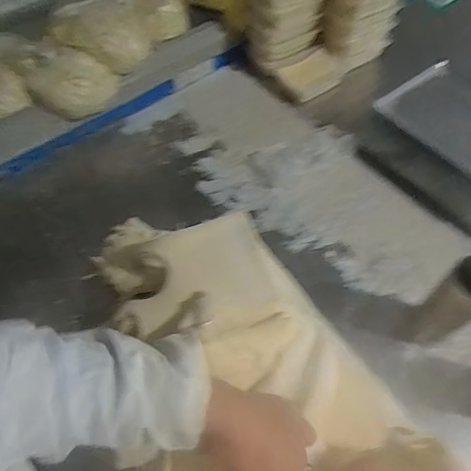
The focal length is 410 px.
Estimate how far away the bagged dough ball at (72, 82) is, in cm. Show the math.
Opposite edges: (35, 62), (111, 100)
True size ≈ 17.8 cm
Apparent size = √((111 - 35)² + (100 - 62)²) = 85 px
Depth = focal length × true size / apparent size = 410 × 17.8 / 85 = 85.9 cm
